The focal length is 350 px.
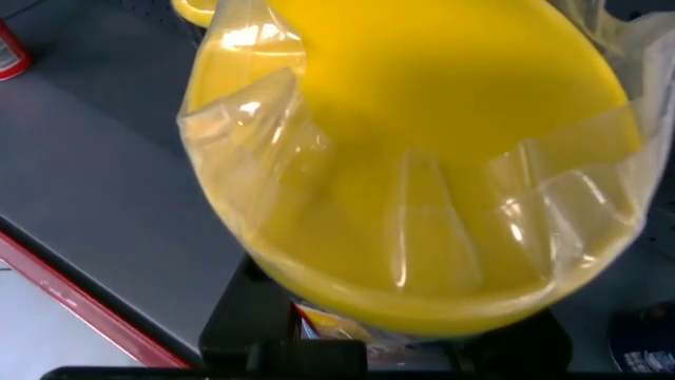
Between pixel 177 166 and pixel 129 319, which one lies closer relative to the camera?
pixel 129 319

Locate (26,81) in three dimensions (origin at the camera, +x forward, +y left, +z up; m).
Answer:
(0.391, 0.350, 0.125)

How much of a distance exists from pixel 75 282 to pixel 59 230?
0.054 meters

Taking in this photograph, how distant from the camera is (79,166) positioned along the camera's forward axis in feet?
1.093

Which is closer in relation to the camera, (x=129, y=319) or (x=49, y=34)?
(x=129, y=319)

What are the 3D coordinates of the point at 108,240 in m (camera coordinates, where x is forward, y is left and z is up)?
(0.292, 0.192, -0.042)

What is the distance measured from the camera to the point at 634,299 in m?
0.296

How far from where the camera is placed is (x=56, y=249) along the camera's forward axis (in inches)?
11.22

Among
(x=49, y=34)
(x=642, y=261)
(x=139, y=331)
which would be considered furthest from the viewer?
(x=49, y=34)

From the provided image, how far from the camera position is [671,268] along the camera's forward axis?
1.025ft

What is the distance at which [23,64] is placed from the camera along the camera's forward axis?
1.312 feet

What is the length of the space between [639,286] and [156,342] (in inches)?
15.91

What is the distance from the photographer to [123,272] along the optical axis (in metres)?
0.277

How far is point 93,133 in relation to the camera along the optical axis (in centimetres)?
35.7

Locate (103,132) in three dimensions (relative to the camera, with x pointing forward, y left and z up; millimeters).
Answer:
(358, 240, 61)

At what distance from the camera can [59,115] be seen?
36.7 cm

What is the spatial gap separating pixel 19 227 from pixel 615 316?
0.511 meters

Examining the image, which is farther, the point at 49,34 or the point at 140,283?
the point at 49,34

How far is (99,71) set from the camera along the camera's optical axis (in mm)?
409

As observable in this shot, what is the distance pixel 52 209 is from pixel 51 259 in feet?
0.163

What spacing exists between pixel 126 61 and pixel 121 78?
3.1 centimetres

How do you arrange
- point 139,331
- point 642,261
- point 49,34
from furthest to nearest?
1. point 49,34
2. point 642,261
3. point 139,331

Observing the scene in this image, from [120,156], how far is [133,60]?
0.503 ft
